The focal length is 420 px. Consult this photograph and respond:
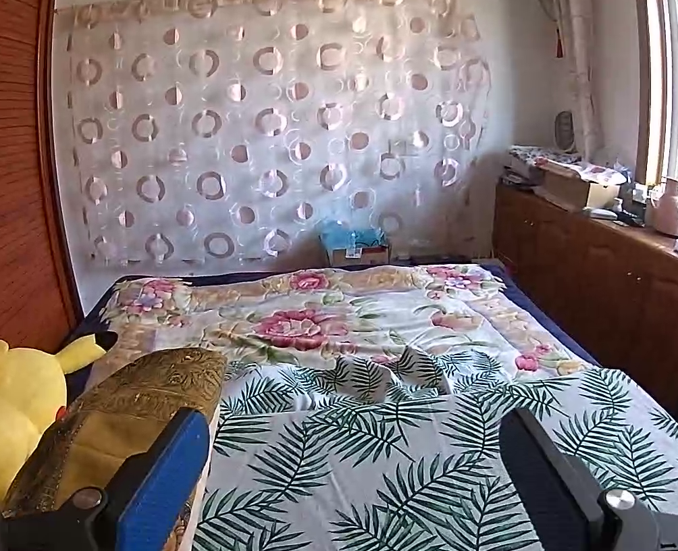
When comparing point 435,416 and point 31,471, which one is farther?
point 435,416

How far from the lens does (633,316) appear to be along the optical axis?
136.1cm

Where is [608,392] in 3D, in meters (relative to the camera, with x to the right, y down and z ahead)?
(0.350, 0.146, 0.447)

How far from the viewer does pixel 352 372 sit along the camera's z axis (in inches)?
35.50

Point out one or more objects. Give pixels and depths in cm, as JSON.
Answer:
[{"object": "gold patterned pillow", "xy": [127, 418], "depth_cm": 33.4}, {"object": "flowered blanket", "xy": [309, 317], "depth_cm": 123.0}, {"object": "palm-leaf sheet", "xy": [363, 533], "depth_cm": 29.6}, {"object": "low wooden cabinet", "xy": [633, 297], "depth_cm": 135.9}, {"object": "small crumpled cloth", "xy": [389, 377], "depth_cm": 84.7}]

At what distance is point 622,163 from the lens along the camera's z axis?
1.726 meters

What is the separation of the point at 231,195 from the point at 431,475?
6.174ft

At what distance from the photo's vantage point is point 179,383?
1.268 feet

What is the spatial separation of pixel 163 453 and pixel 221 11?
2.184 metres

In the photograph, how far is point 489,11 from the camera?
6.229ft

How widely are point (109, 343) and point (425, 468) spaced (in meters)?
0.705

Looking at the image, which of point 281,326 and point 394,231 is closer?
point 281,326

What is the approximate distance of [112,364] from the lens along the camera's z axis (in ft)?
2.991

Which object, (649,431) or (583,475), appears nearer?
(583,475)

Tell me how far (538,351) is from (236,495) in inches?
38.09

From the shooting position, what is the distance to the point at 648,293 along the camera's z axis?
4.219 feet

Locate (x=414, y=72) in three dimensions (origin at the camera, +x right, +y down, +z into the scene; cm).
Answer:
(38.2, -105.6, 196.6)

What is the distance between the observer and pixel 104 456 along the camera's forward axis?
0.292m
